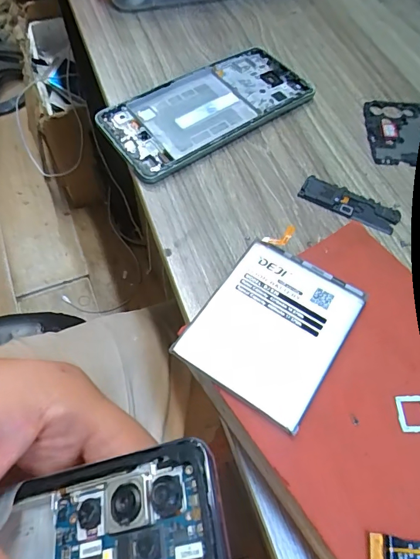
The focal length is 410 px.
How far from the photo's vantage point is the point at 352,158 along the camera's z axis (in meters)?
0.29

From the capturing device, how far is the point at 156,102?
307mm

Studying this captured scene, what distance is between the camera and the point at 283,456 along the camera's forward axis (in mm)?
161

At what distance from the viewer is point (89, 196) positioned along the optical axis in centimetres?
108.7

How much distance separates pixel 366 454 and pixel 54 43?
51.86 inches

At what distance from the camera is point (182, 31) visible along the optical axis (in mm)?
348

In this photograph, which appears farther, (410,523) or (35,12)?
(35,12)

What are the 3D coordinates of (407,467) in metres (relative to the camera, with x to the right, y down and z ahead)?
(0.078, 0.075, 0.162)

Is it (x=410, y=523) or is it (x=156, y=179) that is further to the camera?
(x=156, y=179)

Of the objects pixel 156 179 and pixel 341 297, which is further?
pixel 156 179

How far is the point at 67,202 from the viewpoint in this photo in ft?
3.72

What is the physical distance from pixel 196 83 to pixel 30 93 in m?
0.82

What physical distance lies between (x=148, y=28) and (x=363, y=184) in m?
0.24

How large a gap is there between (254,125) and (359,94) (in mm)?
95

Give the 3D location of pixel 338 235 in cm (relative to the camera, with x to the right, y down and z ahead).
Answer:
(6.8, -2.3, 21.6)

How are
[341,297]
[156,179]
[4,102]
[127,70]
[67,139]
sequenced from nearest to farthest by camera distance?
[341,297] → [156,179] → [127,70] → [67,139] → [4,102]

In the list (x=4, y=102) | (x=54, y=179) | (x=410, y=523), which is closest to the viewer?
(x=410, y=523)

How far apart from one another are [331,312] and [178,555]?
0.12m

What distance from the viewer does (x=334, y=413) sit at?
17.0cm

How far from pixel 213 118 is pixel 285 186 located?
3.00 inches

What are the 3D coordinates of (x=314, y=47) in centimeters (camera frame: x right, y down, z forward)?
(9.1, -20.3, 35.8)

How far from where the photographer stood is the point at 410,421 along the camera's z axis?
0.17 metres

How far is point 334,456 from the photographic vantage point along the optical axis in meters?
0.16
